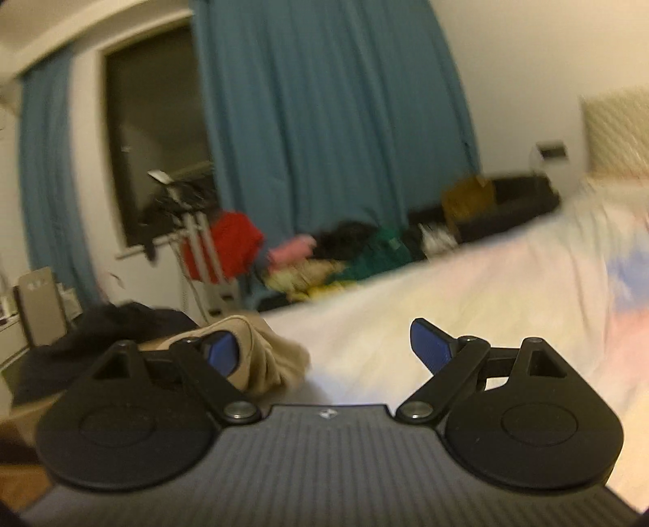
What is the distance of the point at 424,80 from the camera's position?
162.0 centimetres

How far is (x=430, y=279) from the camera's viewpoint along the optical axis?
60.8 centimetres

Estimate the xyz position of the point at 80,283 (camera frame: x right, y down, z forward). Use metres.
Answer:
(-1.508, 0.191, 1.358)

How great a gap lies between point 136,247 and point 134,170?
1.600 ft

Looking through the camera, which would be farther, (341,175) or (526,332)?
(341,175)

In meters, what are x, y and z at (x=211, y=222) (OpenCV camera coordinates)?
(-0.509, -0.129, 1.231)

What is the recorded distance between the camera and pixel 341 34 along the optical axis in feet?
4.85

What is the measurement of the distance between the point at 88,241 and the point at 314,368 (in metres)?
1.78

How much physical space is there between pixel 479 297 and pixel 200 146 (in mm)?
1682

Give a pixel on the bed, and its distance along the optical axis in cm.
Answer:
[466, 292], 52.5 cm

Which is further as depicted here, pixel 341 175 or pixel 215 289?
pixel 341 175

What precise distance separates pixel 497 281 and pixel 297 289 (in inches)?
33.58

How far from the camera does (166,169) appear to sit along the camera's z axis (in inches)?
62.80

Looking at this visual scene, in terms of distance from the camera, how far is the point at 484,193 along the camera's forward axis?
4.716 feet

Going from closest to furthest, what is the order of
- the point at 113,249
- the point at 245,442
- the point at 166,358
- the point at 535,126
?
1. the point at 245,442
2. the point at 166,358
3. the point at 535,126
4. the point at 113,249

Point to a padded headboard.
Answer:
(616,134)

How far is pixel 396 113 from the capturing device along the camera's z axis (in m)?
1.62

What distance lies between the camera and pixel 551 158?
1.20 metres

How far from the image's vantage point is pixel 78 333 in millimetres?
417
